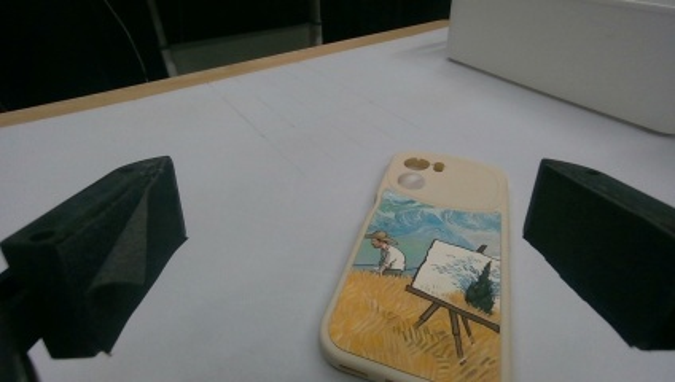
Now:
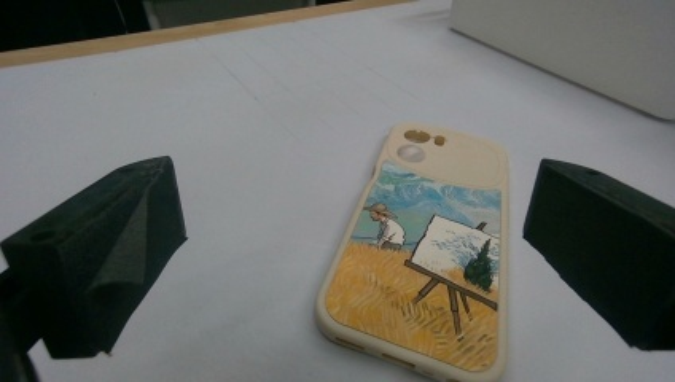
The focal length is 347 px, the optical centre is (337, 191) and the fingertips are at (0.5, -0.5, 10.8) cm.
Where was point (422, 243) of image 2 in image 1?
[423, 268]
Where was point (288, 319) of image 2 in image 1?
[293, 347]
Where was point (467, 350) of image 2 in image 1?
[469, 374]
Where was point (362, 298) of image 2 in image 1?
[364, 324]
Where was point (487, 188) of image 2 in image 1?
[487, 211]
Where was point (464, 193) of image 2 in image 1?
[464, 217]
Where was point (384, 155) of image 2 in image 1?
[385, 183]
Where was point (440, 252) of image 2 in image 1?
[440, 276]
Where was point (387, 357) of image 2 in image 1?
out of view
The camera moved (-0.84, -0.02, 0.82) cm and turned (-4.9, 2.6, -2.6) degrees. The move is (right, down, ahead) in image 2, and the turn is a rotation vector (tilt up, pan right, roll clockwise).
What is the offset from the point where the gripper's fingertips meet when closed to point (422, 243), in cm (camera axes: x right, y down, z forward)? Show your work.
Same point in image 1: (423, 268)
Lens distortion: small
With the camera's turn undone = (423, 268) rotated by (4.9, -2.6, 2.6) degrees = (402, 240)
Shift in x = 402 - 422 = -20 px
Pixels from centre = 402 - 337 = 65 px
Depth = (focal length × move right - pixels from centre × move ahead) / shift = (347 × (-0.84) - 65 × 0.82) / (-20) = (-291.48 - 53.3) / (-20) = -344.78 / (-20) = 17.2 cm
Right of the camera = (x - centre x) × depth / focal length = (422 - 337) × 17.2 / 347 = 4.2 cm
Down from the camera = (y - centre y) × depth / focal length = (243 - 191) × 17.2 / 347 = 2.6 cm
Offset = (right, down, depth) - fingertips = (4.2, 2.6, 17.2) - (0.5, -0.5, 10.8) = (3.7, 3.1, 6.4) cm
If I closed now, would that point be between the fingertips? no
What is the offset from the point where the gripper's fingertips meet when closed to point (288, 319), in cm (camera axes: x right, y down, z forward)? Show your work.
Same point in image 1: (293, 347)
Lens distortion: small
With the camera's turn undone = (293, 347) rotated by (4.9, -2.6, 2.6) degrees = (272, 311)
Shift in x = 272 - 288 = -16 px
Pixels from centre = 272 - 337 = -65 px
Depth = (focal length × move right - pixels from centre × move ahead) / shift = (347 × (-0.84) - (-65) × 0.82) / (-16) = (-291.48 - (-53.3)) / (-16) = -238.18 / (-16) = 14.9 cm
Right of the camera = (x - centre x) × depth / focal length = (288 - 337) × 14.9 / 347 = -2.1 cm
Down from the camera = (y - centre y) × depth / focal length = (319 - 191) × 14.9 / 347 = 5.5 cm
Offset = (right, down, depth) - fingertips = (-2.1, 5.5, 14.9) - (0.5, -0.5, 10.8) = (-2.6, 6.0, 4.1) cm
If I closed now, would that point be between the fingertips? no
